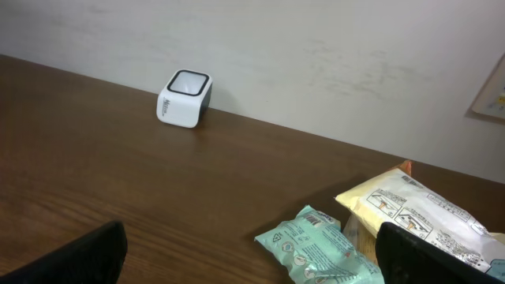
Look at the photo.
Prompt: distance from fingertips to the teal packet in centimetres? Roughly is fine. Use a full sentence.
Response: The separation between the fingertips and the teal packet measures 19 cm.

